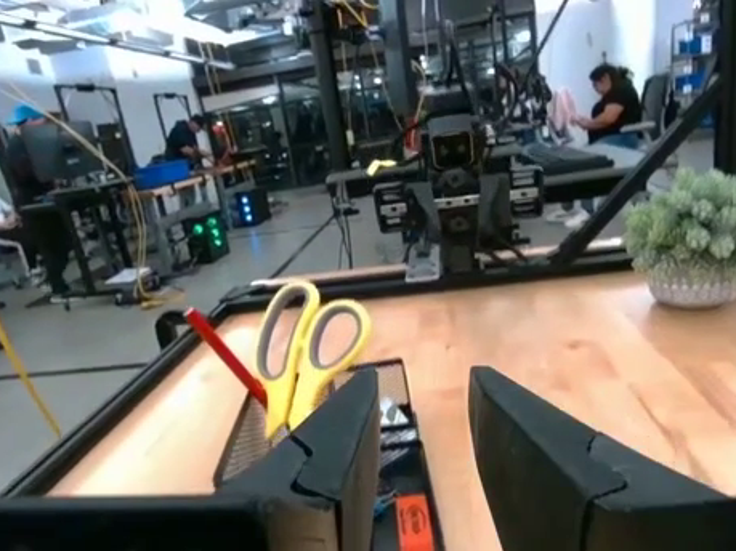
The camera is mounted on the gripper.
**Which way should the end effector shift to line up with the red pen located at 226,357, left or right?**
left

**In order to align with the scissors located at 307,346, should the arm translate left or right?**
left

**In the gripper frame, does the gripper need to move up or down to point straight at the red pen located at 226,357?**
down

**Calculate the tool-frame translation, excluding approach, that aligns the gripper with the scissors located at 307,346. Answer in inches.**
left 2.0in / down 3.5in

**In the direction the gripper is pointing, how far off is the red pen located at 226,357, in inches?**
~7.0in

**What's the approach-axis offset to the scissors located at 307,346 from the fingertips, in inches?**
~7.9in

